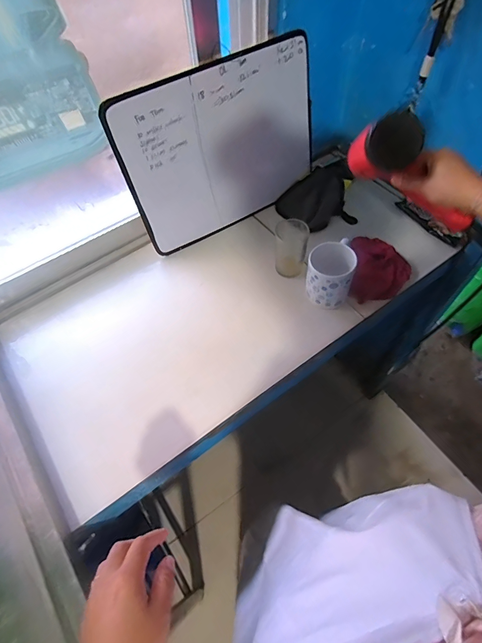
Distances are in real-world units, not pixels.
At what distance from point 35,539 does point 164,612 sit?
28.6 cm

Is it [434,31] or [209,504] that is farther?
[209,504]

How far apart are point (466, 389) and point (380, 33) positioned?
4.484ft

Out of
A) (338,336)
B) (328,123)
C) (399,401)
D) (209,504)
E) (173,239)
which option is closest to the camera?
(338,336)

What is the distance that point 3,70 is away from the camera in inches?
18.35

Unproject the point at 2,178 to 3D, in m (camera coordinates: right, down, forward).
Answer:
(-0.367, -0.219, 0.552)

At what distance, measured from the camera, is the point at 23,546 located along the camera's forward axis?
479mm

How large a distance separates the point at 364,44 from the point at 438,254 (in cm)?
44.2

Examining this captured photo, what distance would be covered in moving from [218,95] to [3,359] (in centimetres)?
60.9

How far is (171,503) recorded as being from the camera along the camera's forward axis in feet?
4.273

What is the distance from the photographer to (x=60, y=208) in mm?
639

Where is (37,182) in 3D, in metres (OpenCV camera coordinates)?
(-0.332, -0.227, 0.588)

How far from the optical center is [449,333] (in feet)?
5.328

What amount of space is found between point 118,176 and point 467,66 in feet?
1.989

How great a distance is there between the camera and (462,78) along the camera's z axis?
59.0 centimetres

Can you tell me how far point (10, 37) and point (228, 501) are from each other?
4.371 ft

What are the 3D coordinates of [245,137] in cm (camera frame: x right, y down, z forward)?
(0.8, -35.6, 69.5)

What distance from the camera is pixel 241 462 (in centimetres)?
135.1

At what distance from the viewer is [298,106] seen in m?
0.712

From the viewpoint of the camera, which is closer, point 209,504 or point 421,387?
point 209,504

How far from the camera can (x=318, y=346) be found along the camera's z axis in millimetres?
672

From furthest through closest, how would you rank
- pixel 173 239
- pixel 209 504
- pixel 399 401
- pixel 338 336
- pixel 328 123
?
pixel 399 401
pixel 209 504
pixel 328 123
pixel 173 239
pixel 338 336

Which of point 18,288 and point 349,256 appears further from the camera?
point 18,288
